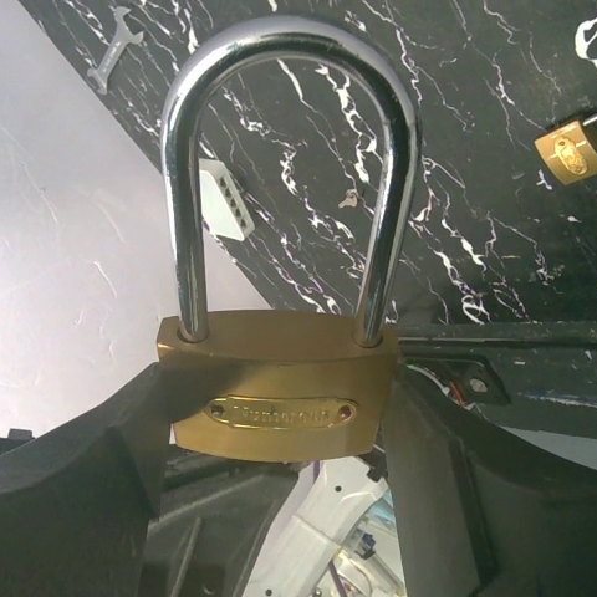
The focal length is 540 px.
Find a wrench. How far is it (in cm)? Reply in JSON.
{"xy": [123, 37], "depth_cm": 56.7}
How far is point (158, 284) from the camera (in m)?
0.810
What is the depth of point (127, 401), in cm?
10.9
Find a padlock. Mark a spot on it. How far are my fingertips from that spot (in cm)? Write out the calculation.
Where the fingertips would meet: pixel (281, 373), depth ~ 14.9 cm
Padlock: pixel (277, 376), depth ~ 12.8 cm
Ahead = object depth - fingertip depth = 12.8 - 14.9 = -2.1 cm
Right of the fingertips ~ -0.1 cm
Down from the fingertips ~ -0.2 cm
Straight-line distance = sqrt(ahead**2 + right**2 + down**2) = sqrt((-2.1)**2 + (-0.1)**2 + (-0.2)**2) = 2.1 cm
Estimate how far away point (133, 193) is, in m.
0.796
